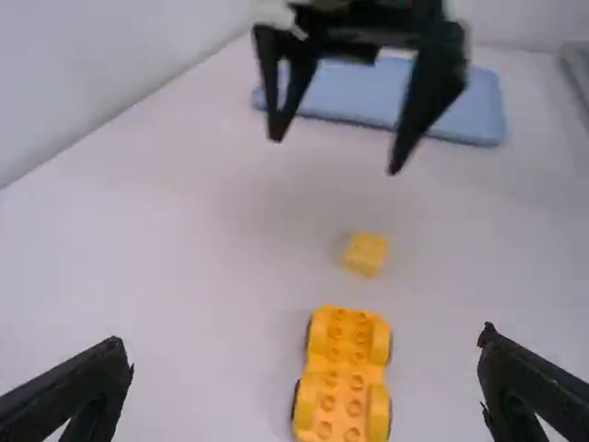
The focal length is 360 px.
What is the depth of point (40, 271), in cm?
32.4
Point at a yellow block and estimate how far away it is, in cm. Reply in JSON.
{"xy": [367, 253], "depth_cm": 31.7}
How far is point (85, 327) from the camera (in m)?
0.28
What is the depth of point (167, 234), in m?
0.36
